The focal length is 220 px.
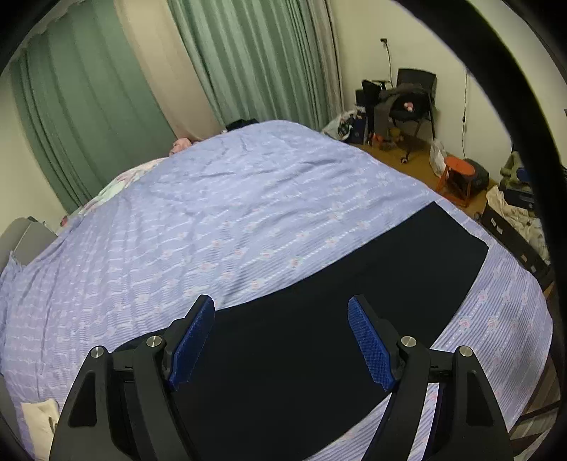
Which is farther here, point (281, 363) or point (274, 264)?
point (274, 264)

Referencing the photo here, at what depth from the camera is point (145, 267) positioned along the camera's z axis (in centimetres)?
53.8

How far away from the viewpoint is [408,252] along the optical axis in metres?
0.43

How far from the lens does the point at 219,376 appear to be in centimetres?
31.2

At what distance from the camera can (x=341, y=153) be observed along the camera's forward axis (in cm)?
78.3

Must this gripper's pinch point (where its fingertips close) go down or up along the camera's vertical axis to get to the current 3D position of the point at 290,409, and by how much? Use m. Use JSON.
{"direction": "down", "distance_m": 0.224}

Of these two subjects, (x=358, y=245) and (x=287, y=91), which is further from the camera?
(x=287, y=91)

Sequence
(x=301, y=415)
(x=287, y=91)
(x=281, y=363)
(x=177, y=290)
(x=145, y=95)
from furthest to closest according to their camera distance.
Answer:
(x=287, y=91)
(x=145, y=95)
(x=177, y=290)
(x=281, y=363)
(x=301, y=415)

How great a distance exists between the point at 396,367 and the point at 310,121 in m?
2.52

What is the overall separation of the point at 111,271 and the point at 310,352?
65.7 centimetres

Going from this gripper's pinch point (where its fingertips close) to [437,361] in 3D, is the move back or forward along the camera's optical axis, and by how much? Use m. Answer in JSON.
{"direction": "back", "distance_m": 0.070}

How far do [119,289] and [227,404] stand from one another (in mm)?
460

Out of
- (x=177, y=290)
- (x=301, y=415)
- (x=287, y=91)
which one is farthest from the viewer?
(x=287, y=91)

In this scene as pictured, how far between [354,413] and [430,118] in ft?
7.16

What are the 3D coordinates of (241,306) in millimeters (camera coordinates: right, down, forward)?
(-76, 129, 409)

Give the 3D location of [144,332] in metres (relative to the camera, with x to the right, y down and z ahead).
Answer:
(-0.312, 0.211, 0.395)

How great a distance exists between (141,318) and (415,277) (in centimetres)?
62.2

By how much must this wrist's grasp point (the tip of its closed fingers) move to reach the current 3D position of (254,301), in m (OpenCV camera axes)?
(-0.051, 0.085, 0.283)

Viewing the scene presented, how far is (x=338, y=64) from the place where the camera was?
1804mm

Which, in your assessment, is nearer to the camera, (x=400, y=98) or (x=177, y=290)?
(x=177, y=290)

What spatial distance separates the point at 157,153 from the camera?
171.6 cm

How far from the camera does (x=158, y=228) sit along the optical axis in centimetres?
65.2

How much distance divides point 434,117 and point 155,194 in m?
2.27

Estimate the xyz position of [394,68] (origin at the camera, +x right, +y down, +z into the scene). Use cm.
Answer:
(115.1, -173.1, 146.4)

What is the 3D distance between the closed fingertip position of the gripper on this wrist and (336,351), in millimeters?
259

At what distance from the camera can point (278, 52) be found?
151.1 centimetres

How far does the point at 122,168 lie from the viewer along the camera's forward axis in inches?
63.62
